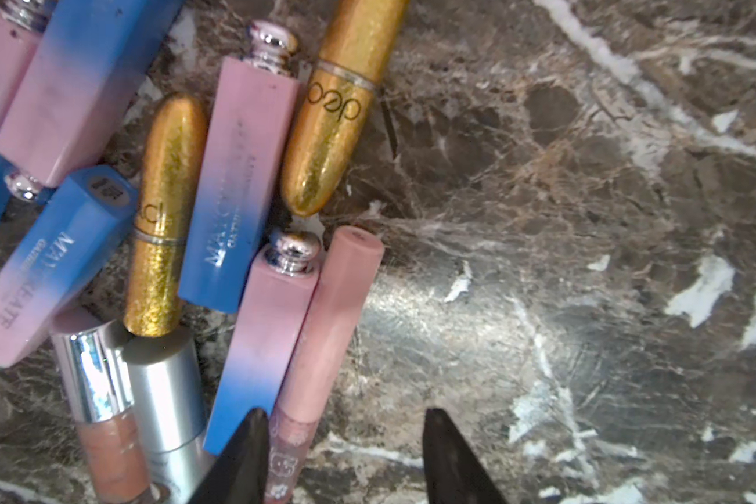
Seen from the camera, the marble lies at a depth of 12.2 centimeters.
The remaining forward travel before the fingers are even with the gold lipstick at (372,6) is 4.9 centimeters.
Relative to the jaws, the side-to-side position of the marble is 8.9 centimeters right.
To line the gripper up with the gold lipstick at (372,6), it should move 0.7 centimeters right and 8.6 centimeters up.
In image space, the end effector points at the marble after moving up.
